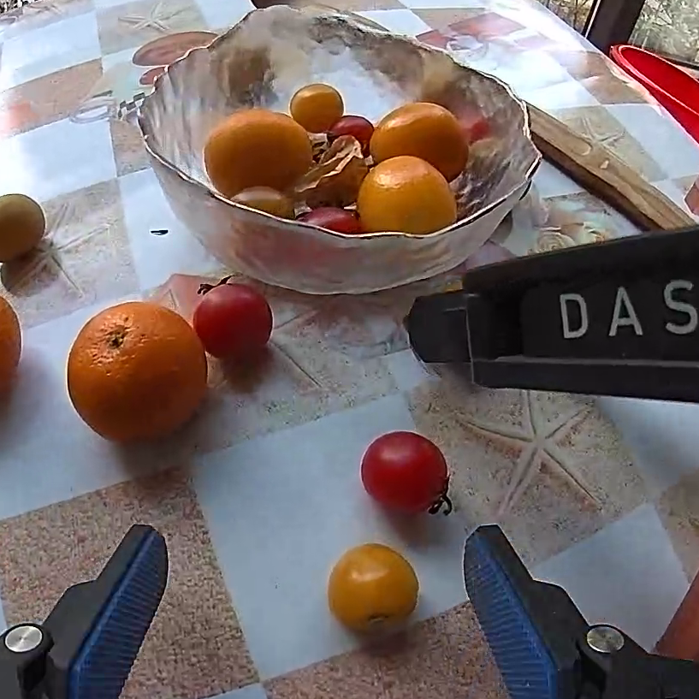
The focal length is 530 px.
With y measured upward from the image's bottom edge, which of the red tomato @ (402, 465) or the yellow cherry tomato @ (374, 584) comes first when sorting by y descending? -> The red tomato.
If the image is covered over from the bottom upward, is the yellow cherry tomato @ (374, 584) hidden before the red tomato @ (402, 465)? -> Yes.
